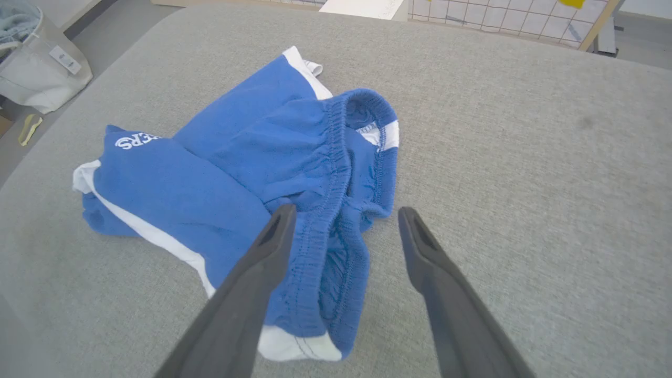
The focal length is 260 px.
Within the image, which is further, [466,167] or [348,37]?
[348,37]

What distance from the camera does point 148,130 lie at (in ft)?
0.935

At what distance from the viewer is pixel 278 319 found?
0.134 meters

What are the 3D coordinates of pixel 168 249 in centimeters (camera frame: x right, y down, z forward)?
(-12.5, 4.6, 19.0)

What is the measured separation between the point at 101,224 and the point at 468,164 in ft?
1.042

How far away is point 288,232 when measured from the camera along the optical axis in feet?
0.312

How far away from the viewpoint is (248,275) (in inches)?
2.92

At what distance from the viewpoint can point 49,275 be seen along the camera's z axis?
0.232 metres

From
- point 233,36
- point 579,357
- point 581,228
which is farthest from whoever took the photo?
point 233,36

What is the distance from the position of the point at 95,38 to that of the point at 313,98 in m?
1.802

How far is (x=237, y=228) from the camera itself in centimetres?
17.8

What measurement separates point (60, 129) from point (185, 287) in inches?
13.07

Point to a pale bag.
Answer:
(37, 69)

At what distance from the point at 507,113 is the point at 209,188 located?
0.247 metres

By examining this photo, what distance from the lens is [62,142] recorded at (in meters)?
0.318

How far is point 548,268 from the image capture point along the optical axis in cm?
16.0

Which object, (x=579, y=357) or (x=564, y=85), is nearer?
(x=579, y=357)

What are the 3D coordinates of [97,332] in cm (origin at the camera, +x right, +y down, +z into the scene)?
(-19.2, 11.6, 19.8)
